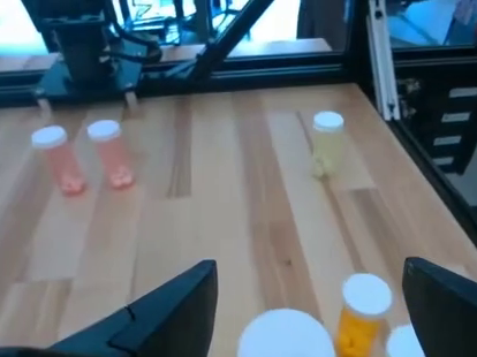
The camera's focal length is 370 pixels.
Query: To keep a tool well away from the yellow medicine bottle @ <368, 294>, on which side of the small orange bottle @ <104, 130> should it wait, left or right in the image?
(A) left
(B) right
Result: A
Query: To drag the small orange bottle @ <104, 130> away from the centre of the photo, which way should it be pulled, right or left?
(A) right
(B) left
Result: B
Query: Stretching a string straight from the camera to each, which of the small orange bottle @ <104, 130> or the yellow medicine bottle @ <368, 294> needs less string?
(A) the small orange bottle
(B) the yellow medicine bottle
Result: B
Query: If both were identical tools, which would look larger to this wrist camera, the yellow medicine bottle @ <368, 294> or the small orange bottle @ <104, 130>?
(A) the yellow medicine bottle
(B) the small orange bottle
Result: A
